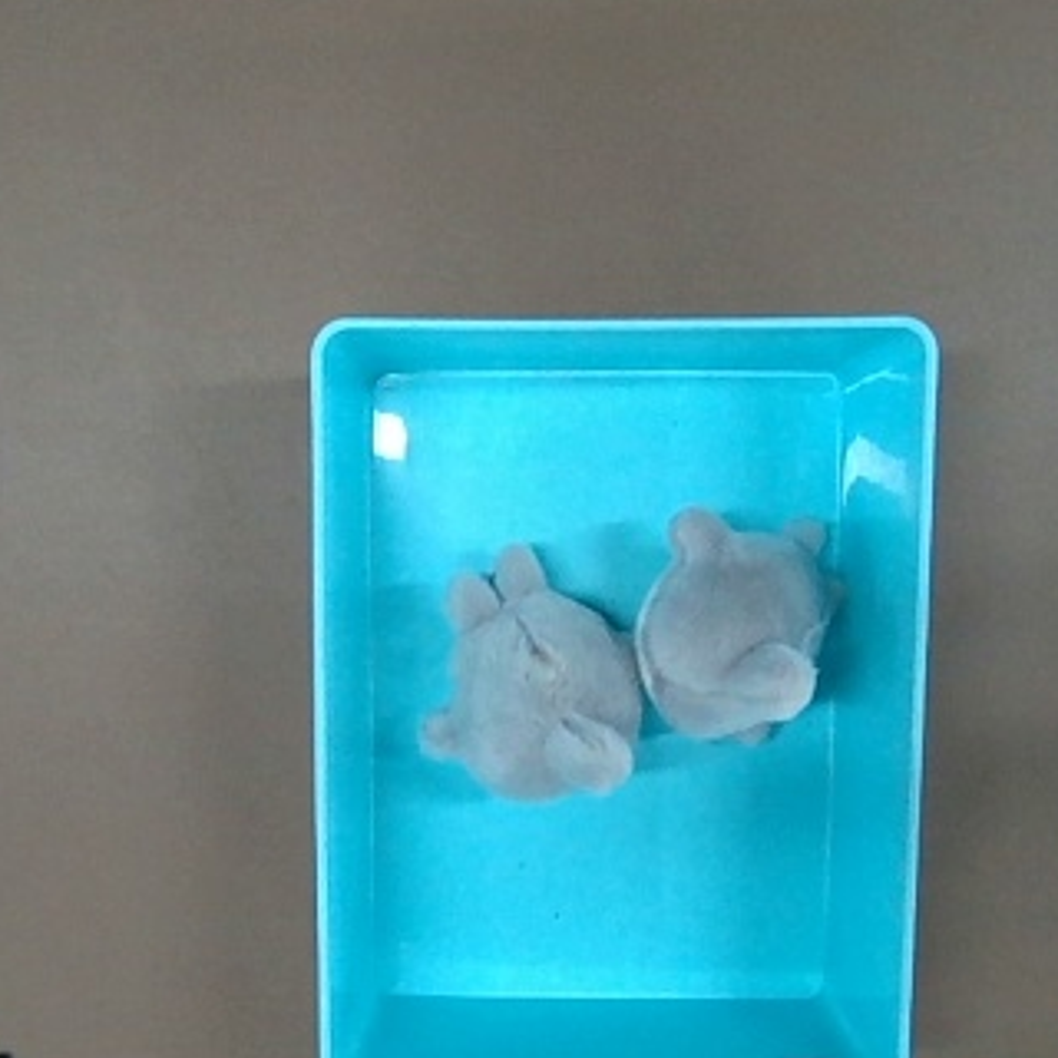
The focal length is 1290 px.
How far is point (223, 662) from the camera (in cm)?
61.5
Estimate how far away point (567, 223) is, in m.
0.59
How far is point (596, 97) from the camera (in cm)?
58.2
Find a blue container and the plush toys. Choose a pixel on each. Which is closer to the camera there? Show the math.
Blue container: pixel (603, 937), depth ≈ 62.7 cm
Plush toys: pixel (527, 686), depth ≈ 54.3 cm
Depths: 54.3 < 62.7
Closer: plush toys
